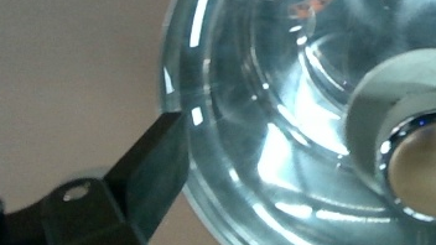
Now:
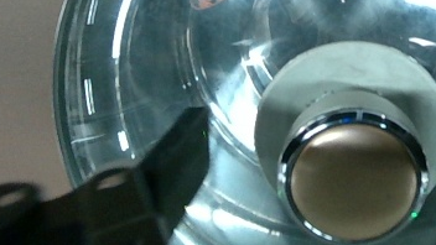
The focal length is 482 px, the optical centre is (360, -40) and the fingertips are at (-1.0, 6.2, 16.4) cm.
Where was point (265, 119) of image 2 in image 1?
[357, 116]
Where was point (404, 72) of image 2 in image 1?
out of view
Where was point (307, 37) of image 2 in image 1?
[362, 34]
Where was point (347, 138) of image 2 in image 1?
out of view
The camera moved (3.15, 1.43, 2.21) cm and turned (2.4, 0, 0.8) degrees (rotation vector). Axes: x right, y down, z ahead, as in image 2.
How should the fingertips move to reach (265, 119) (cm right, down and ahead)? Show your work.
In image 1: (357, 116)
Lens distortion: small
Corrected for the turn = (357, 116) rotated by (-2.4, 0, -0.8) degrees = (359, 139)
Shift in x = 359 − 265 = 94 px
Pixels from centre = 359 − 360 = -1 px
Depth = (focal length × move right − pixels from centre × move ahead) / shift = (482 × 3.15 − (-1) × 2.21) / 94 = (1518.3 − (-2.21)) / 94 = 1520.51 / 94 = 16.2 cm
Right of the camera = (x − centre x) × depth / focal length = (265 − 360) × 16.2 / 482 = -3.2 cm
Down from the camera = (y − centre y) × depth / focal length = (119 − (-40)) × 16.2 / 482 = 5.3 cm
From the fingertips = (right, down, depth) − fingertips = (-3.2, 5.3, 16.2) − (-1.0, 6.2, 16.4) = (-2.2, -0.9, -0.2) cm
If I closed now, would that point be between the fingertips? maybe
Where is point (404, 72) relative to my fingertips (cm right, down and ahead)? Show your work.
In image 1: out of view, so can't triangulate
Depth ≈ 16.1 cm
Right of the camera = (x − centre x) × depth / focal length = (404 − 360) × 16.1 / 482 = 1.5 cm
Down from the camera = (y − centre y) × depth / focal length = (72 − (-40)) × 16.1 / 482 = 3.7 cm
From the fingertips = (right, down, depth) − fingertips = (1.5, 3.7, 16.1) − (-1.0, 6.2, 16.4) = (2.5, -2.5, -0.3) cm
If I closed now, would that point be between the fingertips? no
